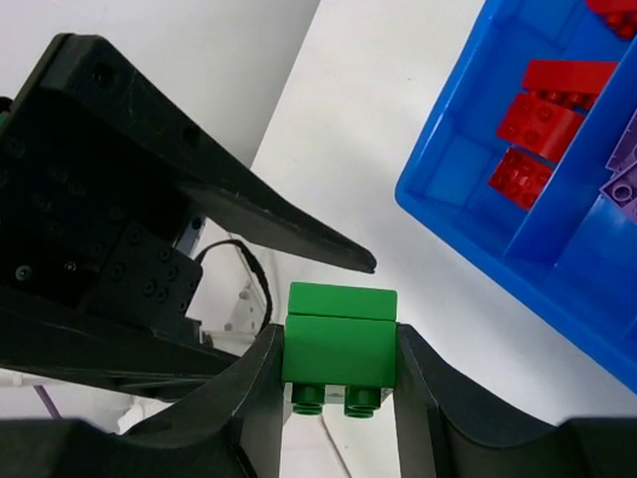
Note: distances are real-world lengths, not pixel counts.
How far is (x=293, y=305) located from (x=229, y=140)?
71.2 centimetres

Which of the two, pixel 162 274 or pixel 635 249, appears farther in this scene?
pixel 635 249

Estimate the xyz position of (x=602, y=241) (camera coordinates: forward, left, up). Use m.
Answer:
(0.287, -0.179, -0.001)

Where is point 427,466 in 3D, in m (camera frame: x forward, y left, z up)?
(0.083, -0.020, -0.041)

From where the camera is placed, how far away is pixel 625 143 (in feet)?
0.87

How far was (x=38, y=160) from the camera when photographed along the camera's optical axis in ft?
0.49

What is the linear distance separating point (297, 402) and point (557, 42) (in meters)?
0.31

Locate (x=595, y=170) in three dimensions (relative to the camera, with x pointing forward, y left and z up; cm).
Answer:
(27.8, -16.7, 4.2)

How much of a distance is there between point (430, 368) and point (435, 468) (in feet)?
0.09

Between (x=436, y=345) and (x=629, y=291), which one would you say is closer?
(x=629, y=291)

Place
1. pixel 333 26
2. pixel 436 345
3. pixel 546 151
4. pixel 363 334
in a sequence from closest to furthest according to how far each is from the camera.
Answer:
pixel 363 334 → pixel 546 151 → pixel 436 345 → pixel 333 26

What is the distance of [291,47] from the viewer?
0.75 metres

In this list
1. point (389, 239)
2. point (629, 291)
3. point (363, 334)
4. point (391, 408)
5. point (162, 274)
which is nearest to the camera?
point (363, 334)

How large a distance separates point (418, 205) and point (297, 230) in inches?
6.29

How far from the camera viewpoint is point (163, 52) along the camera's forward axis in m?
0.69

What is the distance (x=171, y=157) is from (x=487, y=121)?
0.24 meters

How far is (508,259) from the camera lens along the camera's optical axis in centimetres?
27.3

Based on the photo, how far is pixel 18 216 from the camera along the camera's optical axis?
0.485 feet

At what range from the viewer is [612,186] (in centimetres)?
24.7

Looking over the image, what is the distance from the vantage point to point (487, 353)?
1.137 ft

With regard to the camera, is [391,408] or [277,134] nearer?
[391,408]

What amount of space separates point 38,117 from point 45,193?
0.073 ft

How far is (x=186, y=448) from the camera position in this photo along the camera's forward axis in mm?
52
